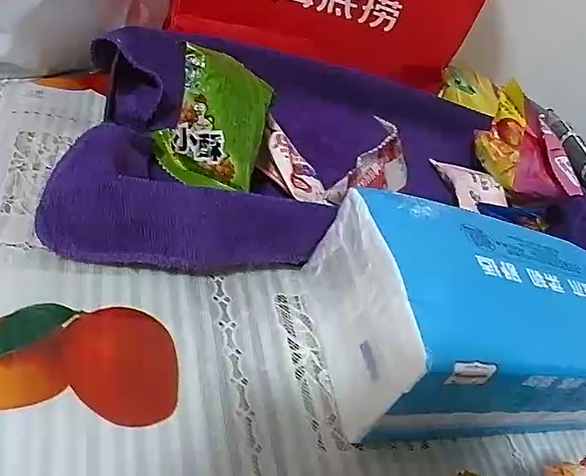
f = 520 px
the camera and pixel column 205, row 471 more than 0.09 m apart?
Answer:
yes
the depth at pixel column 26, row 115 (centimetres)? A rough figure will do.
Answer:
28 cm, roughly.
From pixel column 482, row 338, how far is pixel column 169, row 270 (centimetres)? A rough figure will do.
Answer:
That's roughly 13 cm.
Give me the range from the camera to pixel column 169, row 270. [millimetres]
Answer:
Its depth is about 213 mm.
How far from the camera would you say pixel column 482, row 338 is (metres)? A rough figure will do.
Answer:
The depth is 0.16 m.
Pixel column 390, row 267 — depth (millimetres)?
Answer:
Approximately 170 mm.
